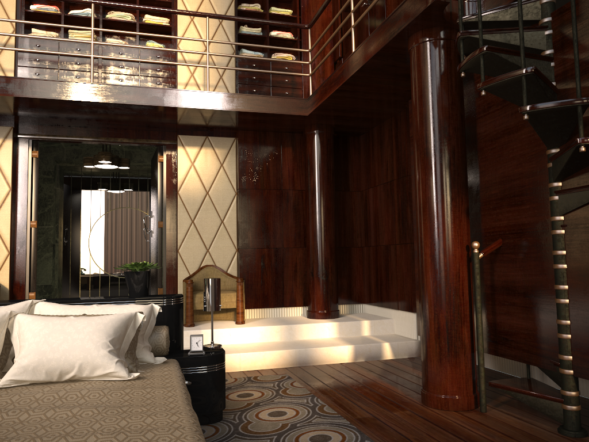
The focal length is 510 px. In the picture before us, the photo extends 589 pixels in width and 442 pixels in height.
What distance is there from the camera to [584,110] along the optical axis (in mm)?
2189

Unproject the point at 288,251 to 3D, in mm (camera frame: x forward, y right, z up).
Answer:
(5295, -63, -313)

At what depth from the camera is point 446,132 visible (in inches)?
116

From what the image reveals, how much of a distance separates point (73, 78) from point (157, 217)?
1.57 meters

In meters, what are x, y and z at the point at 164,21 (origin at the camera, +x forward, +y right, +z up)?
(5.37, -1.37, 2.10)

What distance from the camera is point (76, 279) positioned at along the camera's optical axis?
6559 millimetres

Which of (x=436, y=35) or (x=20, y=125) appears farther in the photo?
(x=20, y=125)

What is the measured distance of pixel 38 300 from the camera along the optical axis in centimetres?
257

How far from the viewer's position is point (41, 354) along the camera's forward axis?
1988mm

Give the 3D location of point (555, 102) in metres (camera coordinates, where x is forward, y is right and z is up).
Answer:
(2.15, 1.10, 0.50)

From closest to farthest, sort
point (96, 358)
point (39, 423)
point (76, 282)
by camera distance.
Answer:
point (39, 423)
point (96, 358)
point (76, 282)

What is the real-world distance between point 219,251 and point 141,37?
248cm

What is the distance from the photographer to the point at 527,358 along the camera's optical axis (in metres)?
2.71

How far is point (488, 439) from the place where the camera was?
7.79 ft

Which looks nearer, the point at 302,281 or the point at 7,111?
the point at 7,111

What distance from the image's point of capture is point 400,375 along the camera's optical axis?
12.2 feet

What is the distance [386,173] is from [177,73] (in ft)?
7.74

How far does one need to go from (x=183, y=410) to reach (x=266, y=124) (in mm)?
3771

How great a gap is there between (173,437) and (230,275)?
366 centimetres

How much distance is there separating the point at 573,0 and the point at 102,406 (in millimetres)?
2427

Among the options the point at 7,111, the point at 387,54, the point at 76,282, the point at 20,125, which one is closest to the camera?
the point at 387,54

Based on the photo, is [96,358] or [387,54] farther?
[387,54]

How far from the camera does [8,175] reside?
4.70 meters
